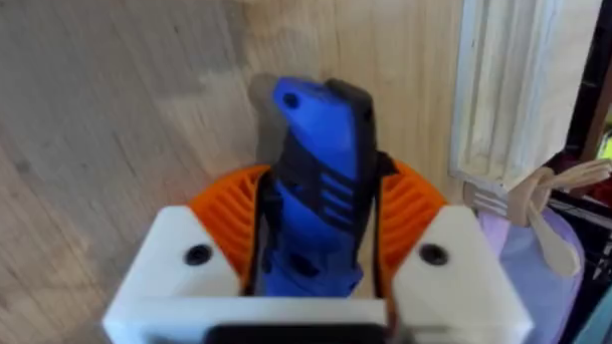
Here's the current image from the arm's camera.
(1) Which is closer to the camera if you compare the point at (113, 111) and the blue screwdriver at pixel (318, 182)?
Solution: the point at (113, 111)
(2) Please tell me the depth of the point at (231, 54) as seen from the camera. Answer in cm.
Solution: approx. 17.0cm
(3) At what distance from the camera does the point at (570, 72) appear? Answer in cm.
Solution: approx. 30.4cm
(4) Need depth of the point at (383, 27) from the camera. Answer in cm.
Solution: approx. 22.7cm
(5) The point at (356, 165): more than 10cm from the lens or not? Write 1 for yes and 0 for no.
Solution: 1
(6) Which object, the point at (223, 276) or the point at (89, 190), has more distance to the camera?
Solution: the point at (89, 190)
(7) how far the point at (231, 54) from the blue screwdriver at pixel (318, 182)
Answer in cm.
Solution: approx. 7.2cm
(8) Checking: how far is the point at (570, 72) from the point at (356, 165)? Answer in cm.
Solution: approx. 24.9cm
